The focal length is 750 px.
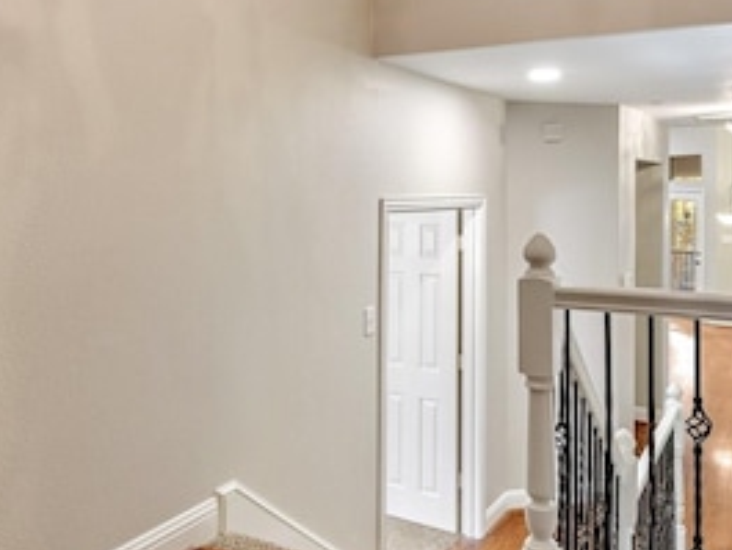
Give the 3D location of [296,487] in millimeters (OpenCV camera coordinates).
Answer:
(-297, 860, 3210)

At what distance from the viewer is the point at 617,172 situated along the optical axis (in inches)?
228

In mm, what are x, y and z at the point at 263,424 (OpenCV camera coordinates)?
(-405, 560, 2967)

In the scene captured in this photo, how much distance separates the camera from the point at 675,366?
9453 millimetres

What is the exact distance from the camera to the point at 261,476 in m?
2.98

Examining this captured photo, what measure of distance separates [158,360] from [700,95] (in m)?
4.20

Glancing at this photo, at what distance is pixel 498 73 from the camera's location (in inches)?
155

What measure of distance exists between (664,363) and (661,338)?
3.04 ft

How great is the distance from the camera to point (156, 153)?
2335 millimetres

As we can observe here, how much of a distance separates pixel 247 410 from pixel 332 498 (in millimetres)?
839

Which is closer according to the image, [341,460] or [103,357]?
[103,357]

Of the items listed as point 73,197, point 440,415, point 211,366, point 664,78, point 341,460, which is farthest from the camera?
point 440,415

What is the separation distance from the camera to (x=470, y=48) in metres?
3.28

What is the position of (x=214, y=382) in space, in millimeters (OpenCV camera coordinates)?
(-545, 366, 2683)

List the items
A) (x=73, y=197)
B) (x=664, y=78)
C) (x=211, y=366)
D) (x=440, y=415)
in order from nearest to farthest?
(x=73, y=197)
(x=211, y=366)
(x=664, y=78)
(x=440, y=415)

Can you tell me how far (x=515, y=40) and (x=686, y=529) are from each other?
16.2 ft

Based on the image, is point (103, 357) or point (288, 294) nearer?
point (103, 357)

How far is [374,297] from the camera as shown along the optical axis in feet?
12.0

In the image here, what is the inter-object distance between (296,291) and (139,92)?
1.14 meters

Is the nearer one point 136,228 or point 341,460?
point 136,228

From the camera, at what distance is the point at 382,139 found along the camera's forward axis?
144 inches

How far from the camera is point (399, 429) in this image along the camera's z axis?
5264mm

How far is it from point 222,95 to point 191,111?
17cm
